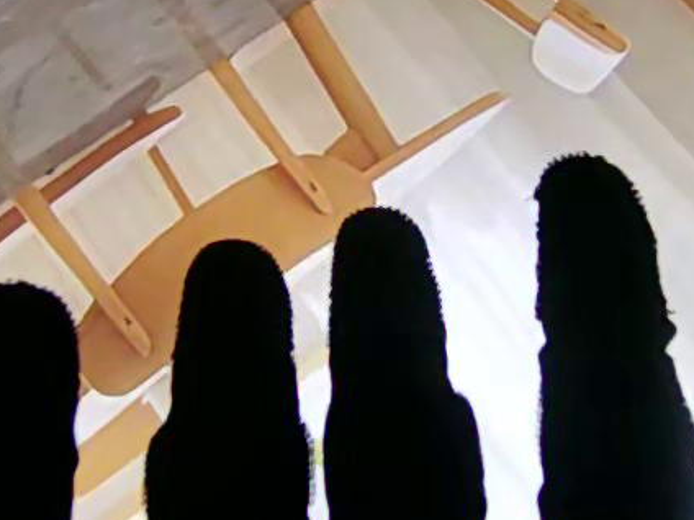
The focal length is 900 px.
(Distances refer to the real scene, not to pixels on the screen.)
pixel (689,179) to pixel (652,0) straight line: 113 millimeters
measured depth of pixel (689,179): 484 millimeters
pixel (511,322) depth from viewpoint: 468 millimeters
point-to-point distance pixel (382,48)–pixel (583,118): 122 millimeters
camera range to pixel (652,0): 508 millimeters
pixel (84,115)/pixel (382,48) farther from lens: pixel (382,48)
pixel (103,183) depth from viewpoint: 491 millimeters
